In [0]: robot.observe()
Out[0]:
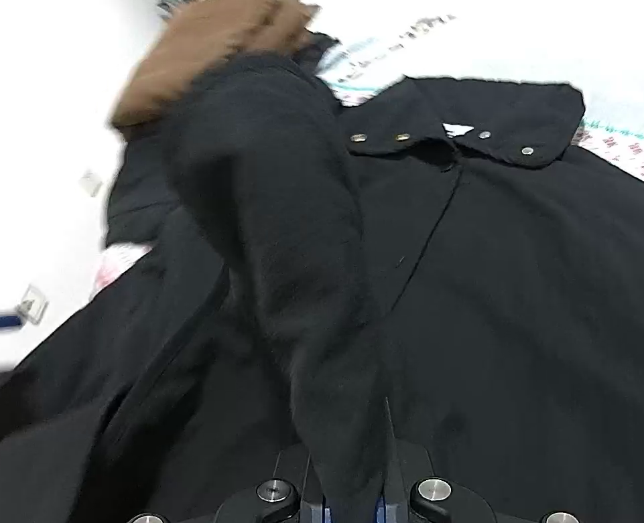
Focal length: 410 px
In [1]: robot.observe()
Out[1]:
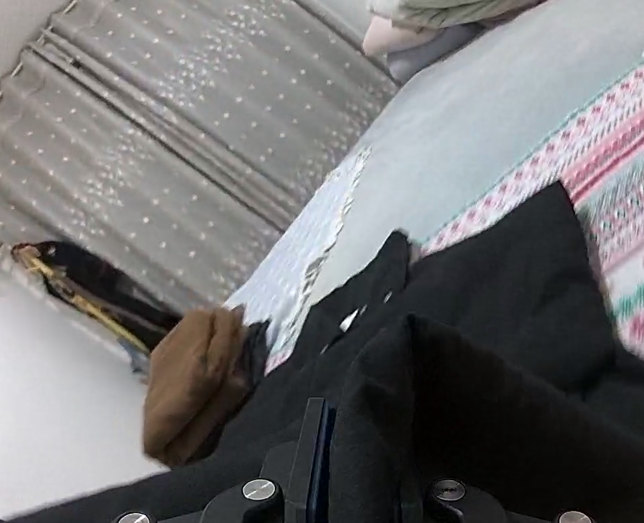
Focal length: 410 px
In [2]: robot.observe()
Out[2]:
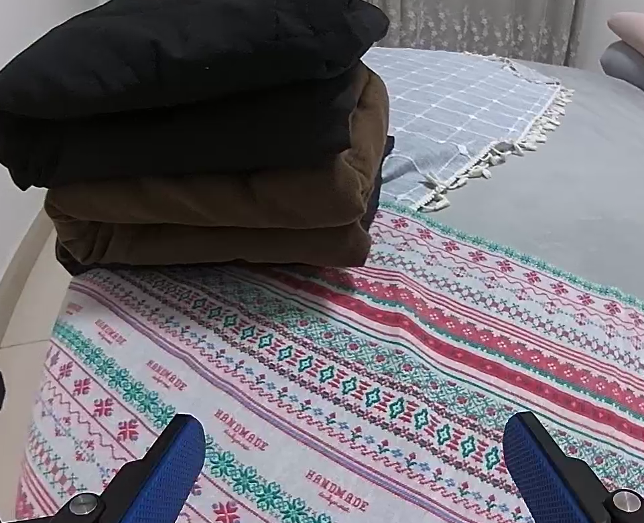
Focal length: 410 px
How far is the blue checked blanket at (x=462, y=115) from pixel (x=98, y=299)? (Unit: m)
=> Approx. 0.609 meters
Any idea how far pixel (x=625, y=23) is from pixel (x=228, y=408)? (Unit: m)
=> Approx. 1.807 meters
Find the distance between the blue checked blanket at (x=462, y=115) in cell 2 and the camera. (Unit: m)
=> Approx. 0.656 meters
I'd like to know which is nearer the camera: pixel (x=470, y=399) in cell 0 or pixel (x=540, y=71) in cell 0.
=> Pixel (x=470, y=399) in cell 0
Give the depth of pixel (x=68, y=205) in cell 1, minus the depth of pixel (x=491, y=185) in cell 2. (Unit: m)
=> 1.849 meters
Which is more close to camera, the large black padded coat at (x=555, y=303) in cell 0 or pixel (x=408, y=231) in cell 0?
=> The large black padded coat at (x=555, y=303) in cell 0
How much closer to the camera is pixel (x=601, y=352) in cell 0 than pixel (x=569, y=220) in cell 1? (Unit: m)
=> 0.107 meters
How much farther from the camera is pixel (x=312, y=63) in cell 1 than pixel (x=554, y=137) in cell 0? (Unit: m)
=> 2.331 meters
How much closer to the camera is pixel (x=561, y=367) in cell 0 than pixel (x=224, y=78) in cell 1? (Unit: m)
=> 2.307 meters
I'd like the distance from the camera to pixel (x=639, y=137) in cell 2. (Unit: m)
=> Approx. 0.657 meters
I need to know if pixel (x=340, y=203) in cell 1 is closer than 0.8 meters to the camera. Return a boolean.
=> False
